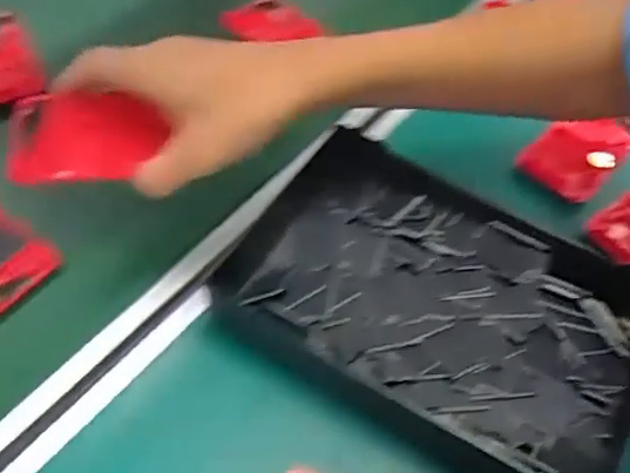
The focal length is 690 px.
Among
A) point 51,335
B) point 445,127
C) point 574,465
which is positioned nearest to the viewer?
point 574,465

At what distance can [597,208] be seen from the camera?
0.511 metres

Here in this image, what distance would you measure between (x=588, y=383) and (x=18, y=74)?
48.2 cm

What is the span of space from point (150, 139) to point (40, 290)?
0.140m

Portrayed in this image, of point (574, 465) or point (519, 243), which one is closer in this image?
point (574, 465)

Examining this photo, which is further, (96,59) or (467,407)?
(96,59)

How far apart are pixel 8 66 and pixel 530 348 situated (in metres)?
0.464

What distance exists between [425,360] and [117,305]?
0.222 metres

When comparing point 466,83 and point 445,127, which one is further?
point 445,127

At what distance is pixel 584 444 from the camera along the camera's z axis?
1.269 feet

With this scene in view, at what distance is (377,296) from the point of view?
0.444 m

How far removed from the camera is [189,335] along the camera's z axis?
17.42 inches

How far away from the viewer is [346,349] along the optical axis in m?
0.416

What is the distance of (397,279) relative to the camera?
452 millimetres

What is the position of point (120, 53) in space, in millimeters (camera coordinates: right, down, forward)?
(-115, -108, 425)

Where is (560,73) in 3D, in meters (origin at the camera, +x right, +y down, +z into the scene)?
(0.155, -0.103, 0.429)

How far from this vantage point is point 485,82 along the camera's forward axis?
435 millimetres

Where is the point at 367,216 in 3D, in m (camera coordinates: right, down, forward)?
(0.037, -0.014, 0.479)

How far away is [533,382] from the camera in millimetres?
402

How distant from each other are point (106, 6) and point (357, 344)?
68.3 centimetres

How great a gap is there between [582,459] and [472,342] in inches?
3.54

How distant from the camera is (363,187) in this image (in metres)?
0.484

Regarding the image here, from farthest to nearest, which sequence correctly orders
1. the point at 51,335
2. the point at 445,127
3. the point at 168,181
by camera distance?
the point at 445,127 > the point at 51,335 > the point at 168,181
